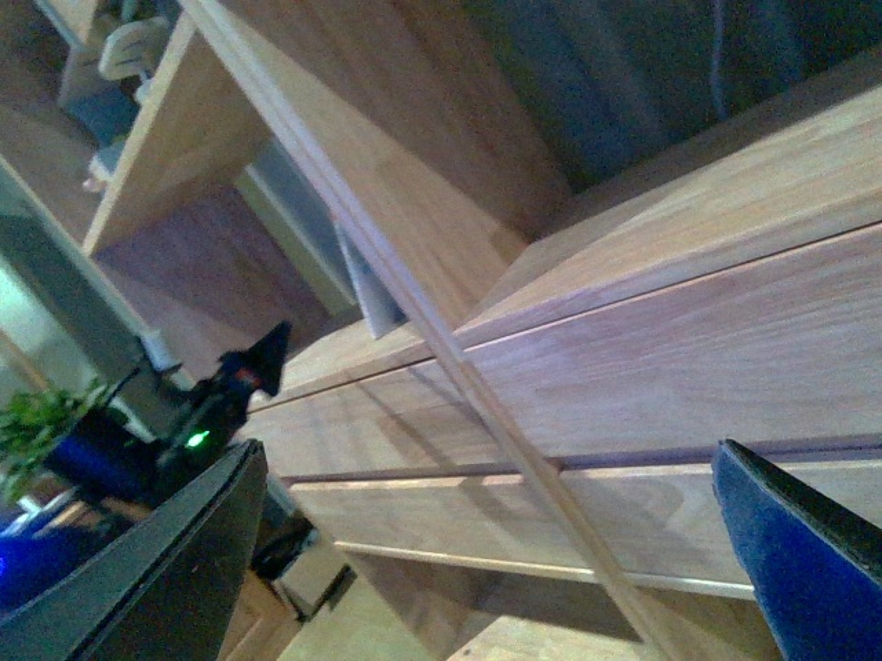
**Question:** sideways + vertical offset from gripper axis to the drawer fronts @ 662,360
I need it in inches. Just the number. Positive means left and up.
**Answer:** [-5.5, -5.1]

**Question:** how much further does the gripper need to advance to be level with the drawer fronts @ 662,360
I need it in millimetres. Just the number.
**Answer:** 236

